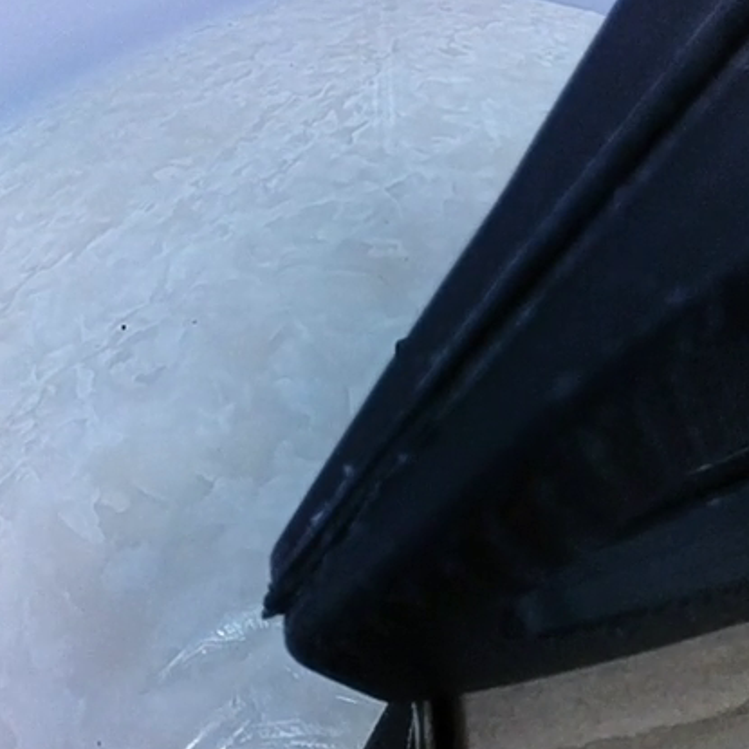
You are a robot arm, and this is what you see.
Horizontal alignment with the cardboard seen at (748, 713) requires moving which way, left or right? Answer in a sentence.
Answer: To center on the cardboard seen at (748, 713), the arm must translate right.
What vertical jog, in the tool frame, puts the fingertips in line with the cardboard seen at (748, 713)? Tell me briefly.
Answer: You'd move 50 millimeters down.
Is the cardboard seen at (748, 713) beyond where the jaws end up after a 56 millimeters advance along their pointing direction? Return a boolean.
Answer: False
